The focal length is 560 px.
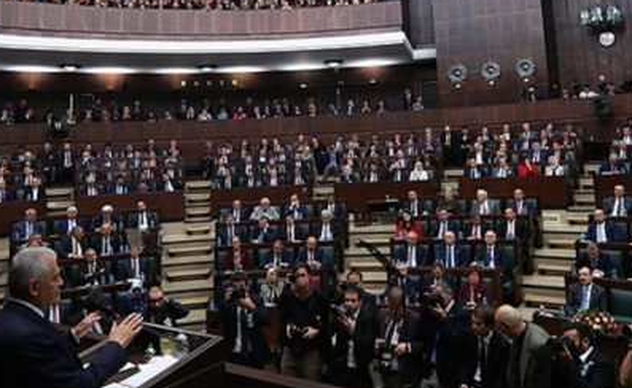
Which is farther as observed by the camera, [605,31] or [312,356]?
[605,31]

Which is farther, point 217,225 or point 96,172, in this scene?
point 96,172

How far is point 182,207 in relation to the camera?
9.61 meters

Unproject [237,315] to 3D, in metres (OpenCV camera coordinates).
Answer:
(-0.59, 0.93, 4.36)

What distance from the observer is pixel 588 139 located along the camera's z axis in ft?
35.8

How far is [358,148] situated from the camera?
11532mm

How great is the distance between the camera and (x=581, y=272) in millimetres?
4639

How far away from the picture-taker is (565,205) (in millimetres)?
8118

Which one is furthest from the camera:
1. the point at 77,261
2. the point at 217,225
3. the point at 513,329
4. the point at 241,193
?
the point at 241,193

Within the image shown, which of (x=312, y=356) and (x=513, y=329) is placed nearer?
(x=513, y=329)

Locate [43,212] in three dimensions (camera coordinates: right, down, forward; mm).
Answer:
(-4232, 274, 8959)

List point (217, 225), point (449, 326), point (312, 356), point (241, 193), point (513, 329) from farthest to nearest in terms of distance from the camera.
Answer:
point (241, 193) → point (217, 225) → point (312, 356) → point (449, 326) → point (513, 329)

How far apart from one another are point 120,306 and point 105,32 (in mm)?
9330

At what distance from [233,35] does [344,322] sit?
1104cm

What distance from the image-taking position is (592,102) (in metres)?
10.8

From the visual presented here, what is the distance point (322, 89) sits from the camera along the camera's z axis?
15.9 metres

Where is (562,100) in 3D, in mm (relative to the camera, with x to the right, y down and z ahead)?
(5068, -1912, 11137)

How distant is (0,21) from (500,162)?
34.4 feet

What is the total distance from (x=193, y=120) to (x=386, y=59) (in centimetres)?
545

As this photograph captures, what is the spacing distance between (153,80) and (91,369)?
14355 millimetres

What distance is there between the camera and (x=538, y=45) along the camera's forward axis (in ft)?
44.1

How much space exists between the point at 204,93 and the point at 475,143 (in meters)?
8.38

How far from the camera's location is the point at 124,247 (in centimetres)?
753
